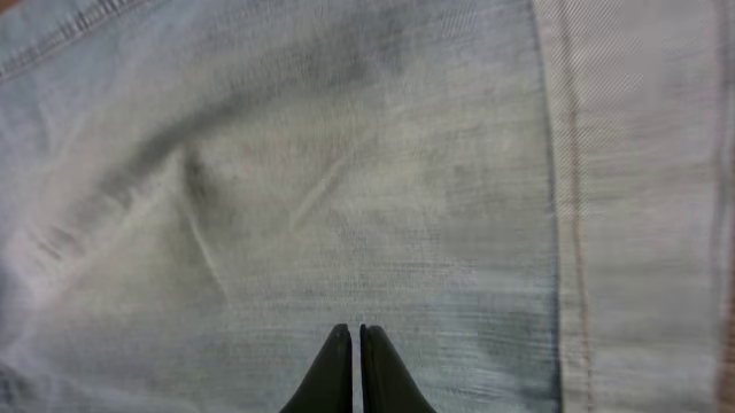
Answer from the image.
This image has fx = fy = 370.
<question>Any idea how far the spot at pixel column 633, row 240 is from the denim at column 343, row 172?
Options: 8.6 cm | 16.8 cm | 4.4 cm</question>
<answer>8.6 cm</answer>
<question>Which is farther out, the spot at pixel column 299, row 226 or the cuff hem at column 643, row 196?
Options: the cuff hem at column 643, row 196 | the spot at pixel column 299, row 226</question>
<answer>the spot at pixel column 299, row 226</answer>
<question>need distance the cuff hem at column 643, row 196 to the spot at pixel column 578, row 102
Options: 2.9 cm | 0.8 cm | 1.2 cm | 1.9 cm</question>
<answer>2.9 cm</answer>
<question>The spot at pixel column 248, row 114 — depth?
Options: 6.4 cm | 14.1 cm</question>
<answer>14.1 cm</answer>
